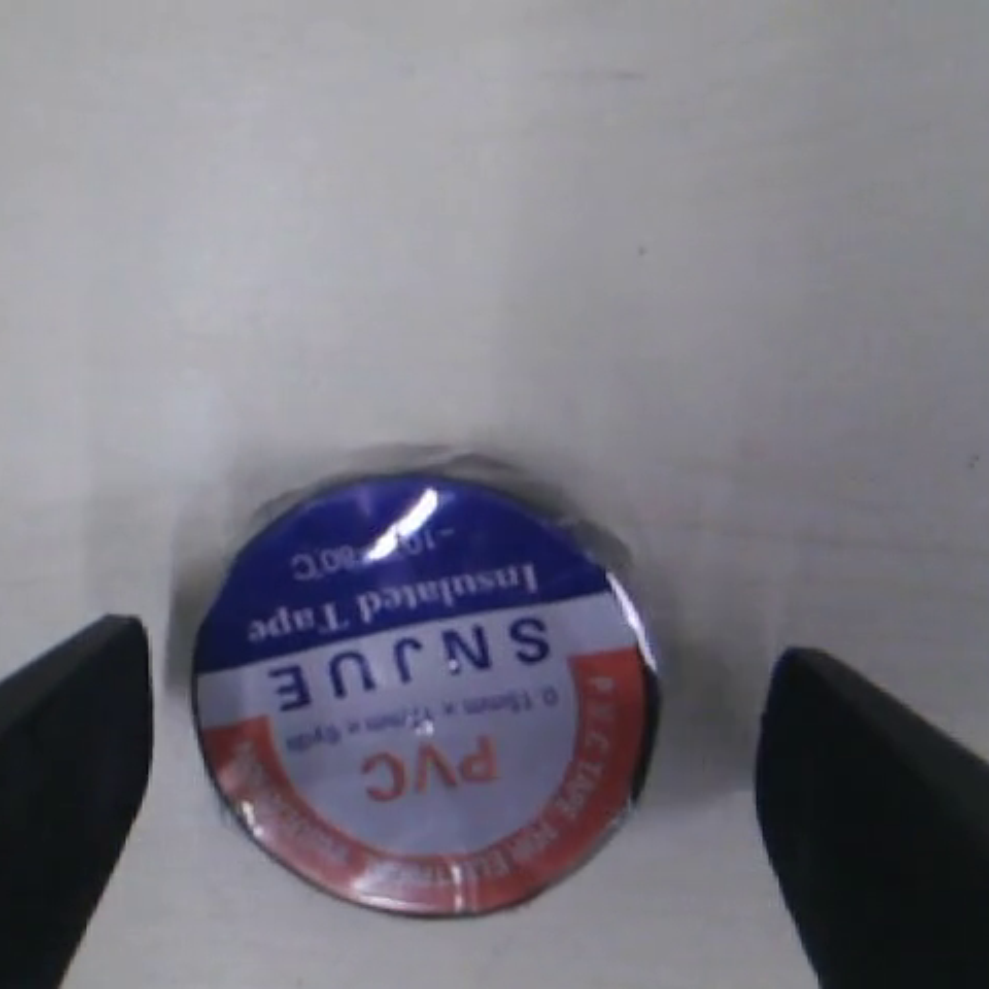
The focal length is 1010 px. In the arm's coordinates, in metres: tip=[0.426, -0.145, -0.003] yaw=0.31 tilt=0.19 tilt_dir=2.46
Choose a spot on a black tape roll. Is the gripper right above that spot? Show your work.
Black tape roll: at (423, 703)
Spot straight below the gripper: (450, 739)
Error right in the picture: about -0.003 m
Error up in the picture: about 0.007 m
Picture right, in the arm's axes = (cos(yaw), sin(yaw)) = (cos(0.31), sin(0.31)) = (0.952, 0.305)
Picture up, in the arm's axes = (-sin(yaw), cos(yaw)) = (-0.305, 0.952)
Move = error right * picture right + error up * picture up = -0.003 * (0.952, 0.305) + 0.007 * (-0.305, 0.952) = (-0.005, 0.006) m
Goal = tip + move = (0.426, -0.145) + (-0.005, 0.006) = (0.421, -0.139) m
Length of the move = sqrt((-0.005)^2 + 0.006^2) = 0.008 m
Lined up (within 0.02 m)? 0.008 < 0.02, so yes
